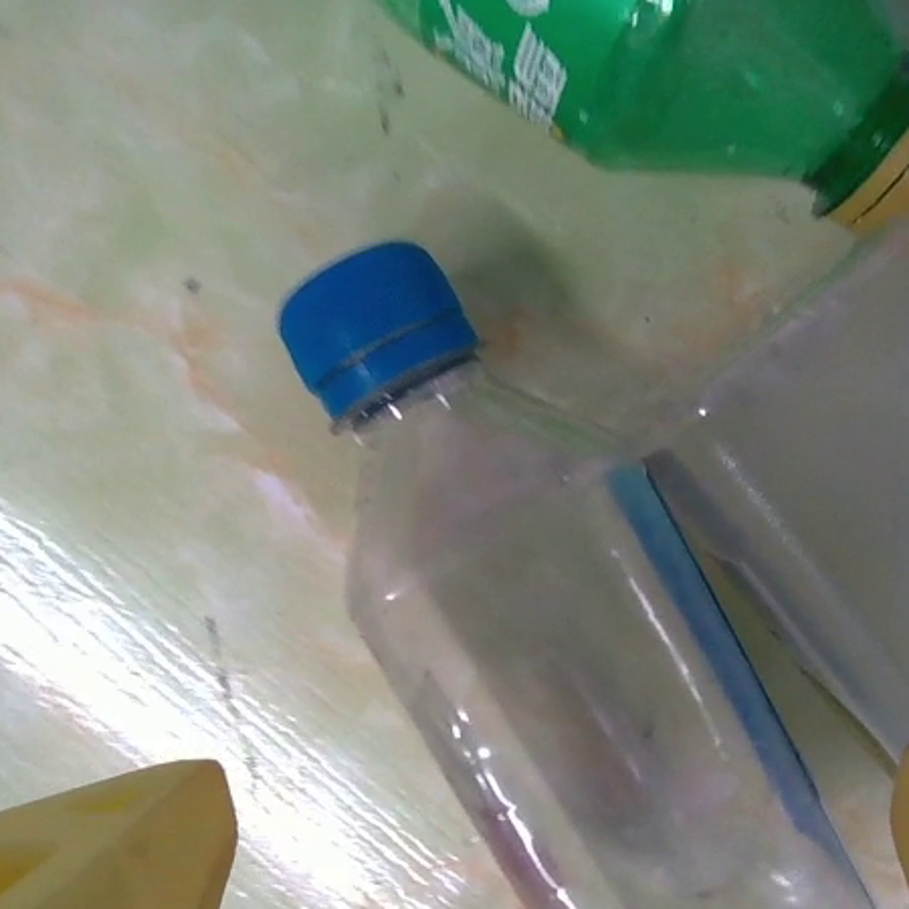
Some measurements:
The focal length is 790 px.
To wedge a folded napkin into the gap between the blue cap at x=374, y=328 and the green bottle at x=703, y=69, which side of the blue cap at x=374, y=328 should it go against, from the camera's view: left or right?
right

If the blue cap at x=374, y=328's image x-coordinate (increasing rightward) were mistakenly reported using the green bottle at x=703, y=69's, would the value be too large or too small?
too large

